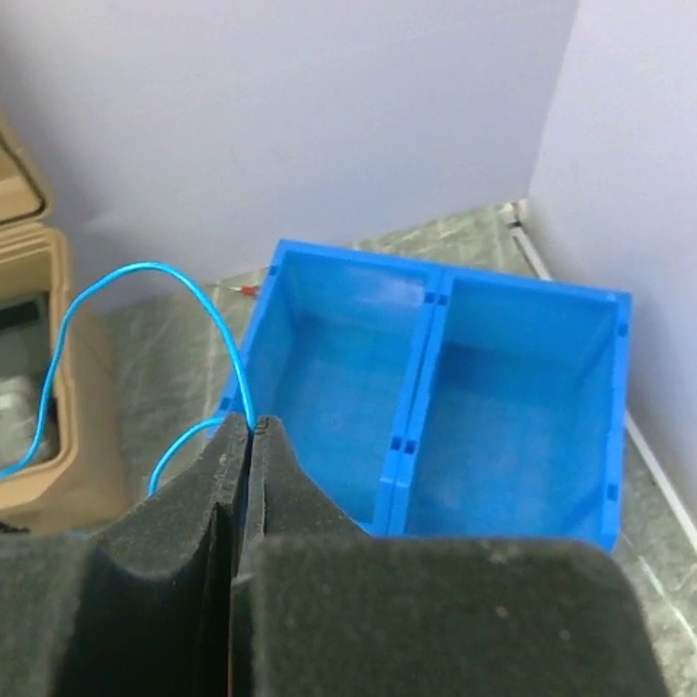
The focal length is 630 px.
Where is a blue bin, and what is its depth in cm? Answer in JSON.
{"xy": [510, 471], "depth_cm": 56.3}
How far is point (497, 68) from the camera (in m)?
0.564
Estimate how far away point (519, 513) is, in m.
0.544
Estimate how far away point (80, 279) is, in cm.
68.1
